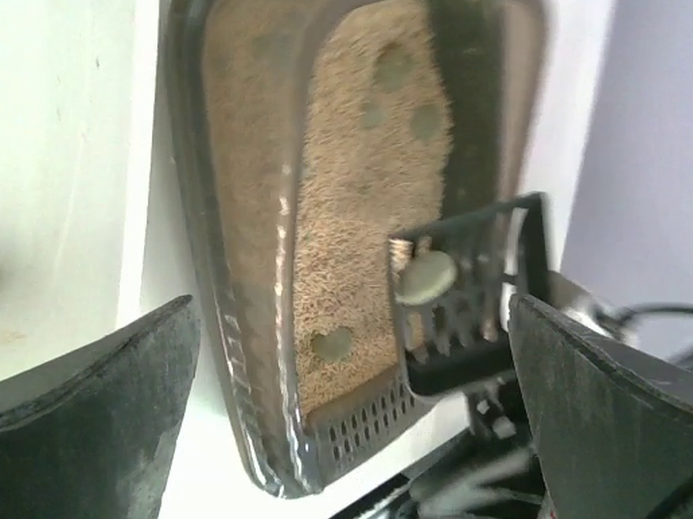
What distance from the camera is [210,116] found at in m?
0.248

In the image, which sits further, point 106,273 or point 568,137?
point 568,137

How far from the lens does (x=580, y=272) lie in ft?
2.609

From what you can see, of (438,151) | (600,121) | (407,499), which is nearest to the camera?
(438,151)

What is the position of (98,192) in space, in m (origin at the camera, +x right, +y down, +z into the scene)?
(-0.107, -0.029, 0.228)

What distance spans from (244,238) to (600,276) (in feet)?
2.168

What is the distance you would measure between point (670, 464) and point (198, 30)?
236 millimetres

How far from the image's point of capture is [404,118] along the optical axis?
404mm

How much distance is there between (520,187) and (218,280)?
27.4cm

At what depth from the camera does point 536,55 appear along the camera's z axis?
1.244 feet

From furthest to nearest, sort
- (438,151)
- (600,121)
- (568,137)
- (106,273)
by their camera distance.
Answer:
(600,121) > (568,137) > (438,151) > (106,273)

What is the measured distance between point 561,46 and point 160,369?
0.600m

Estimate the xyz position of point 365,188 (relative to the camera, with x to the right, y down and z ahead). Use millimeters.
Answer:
(15, -54, 399)

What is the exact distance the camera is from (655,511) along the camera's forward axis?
75mm

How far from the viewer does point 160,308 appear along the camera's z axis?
13.5 centimetres

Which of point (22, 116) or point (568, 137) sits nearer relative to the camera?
point (22, 116)

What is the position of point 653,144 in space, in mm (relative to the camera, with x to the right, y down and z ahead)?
(416, -156, 689)

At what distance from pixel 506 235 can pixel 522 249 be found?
1.4cm

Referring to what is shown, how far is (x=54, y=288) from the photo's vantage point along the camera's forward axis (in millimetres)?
261

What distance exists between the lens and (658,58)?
66.6 cm

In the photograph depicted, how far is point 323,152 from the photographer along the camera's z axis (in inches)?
14.13

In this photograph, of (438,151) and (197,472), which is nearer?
(197,472)
